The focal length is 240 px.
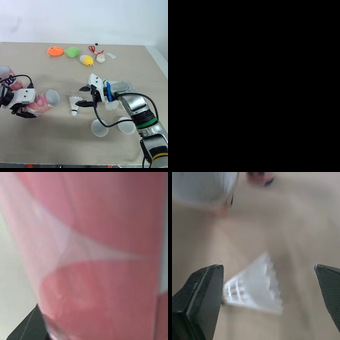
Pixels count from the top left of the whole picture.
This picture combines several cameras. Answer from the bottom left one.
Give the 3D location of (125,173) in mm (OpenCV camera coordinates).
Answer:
(11, -21, 62)

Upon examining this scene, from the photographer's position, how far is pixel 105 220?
0.07 metres

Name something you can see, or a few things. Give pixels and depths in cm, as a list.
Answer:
- tube (141, 249): 6.3 cm

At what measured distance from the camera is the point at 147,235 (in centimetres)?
6.3

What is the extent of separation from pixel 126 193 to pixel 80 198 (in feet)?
0.04

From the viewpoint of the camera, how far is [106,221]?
0.07 meters

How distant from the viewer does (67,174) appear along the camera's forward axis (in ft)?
0.23

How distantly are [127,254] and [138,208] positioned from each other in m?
0.01

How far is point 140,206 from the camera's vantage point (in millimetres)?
63

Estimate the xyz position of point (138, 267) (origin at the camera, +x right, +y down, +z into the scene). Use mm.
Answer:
(14, 3, 62)

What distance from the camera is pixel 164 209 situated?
6.2cm

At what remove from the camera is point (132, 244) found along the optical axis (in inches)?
2.50

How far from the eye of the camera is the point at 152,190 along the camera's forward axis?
0.201 ft
